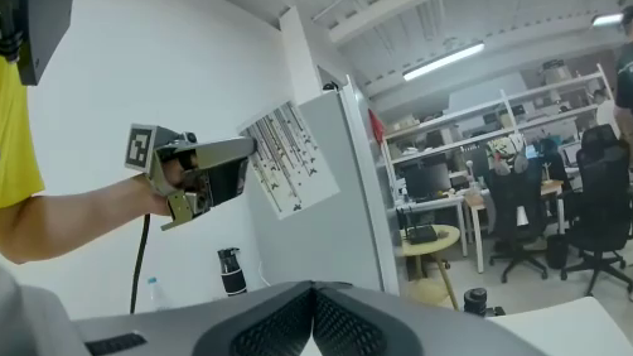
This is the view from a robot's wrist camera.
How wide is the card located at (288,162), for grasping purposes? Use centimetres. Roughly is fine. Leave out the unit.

9

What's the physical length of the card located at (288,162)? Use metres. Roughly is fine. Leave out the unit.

0.13

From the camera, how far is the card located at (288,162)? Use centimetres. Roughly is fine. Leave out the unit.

24

